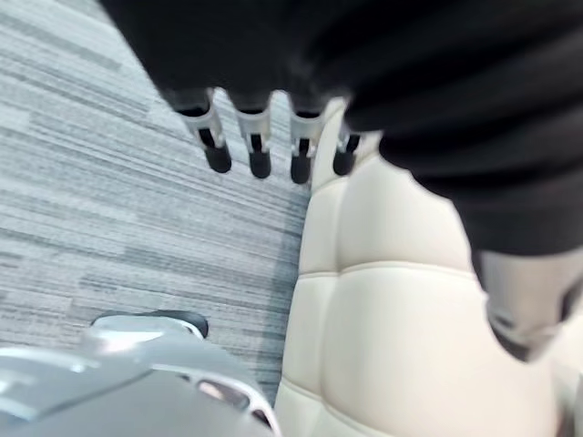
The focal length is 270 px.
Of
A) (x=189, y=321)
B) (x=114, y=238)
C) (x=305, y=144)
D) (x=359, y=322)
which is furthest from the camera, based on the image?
(x=114, y=238)

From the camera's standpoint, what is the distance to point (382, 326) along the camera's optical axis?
32.0cm

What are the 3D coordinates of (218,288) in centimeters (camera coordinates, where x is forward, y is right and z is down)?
(54.8, -16.1, 12.1)

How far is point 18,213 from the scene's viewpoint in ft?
1.44

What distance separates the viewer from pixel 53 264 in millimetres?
446

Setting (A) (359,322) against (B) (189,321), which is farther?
(A) (359,322)

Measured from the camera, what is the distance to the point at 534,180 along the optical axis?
0.243 ft

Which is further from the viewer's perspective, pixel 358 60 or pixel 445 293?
pixel 445 293

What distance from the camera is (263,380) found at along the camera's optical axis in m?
0.55

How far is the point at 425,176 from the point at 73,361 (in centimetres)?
16.7

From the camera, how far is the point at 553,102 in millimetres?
62

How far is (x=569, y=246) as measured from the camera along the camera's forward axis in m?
0.08

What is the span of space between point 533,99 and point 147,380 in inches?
6.09

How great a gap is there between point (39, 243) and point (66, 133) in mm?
199

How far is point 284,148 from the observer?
68.5 cm

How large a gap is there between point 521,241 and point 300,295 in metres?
0.46

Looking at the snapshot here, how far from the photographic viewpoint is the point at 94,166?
0.50 metres

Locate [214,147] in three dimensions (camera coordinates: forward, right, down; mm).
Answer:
(135, -42, -39)

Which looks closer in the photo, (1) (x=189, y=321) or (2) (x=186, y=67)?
(2) (x=186, y=67)

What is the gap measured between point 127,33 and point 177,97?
0.03 m

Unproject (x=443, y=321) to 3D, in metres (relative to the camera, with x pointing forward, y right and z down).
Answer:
(0.304, 0.158, 0.104)

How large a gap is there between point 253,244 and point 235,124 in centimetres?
28.4

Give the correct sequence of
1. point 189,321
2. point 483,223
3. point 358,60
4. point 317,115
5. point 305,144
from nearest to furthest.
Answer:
point 358,60, point 483,223, point 317,115, point 305,144, point 189,321
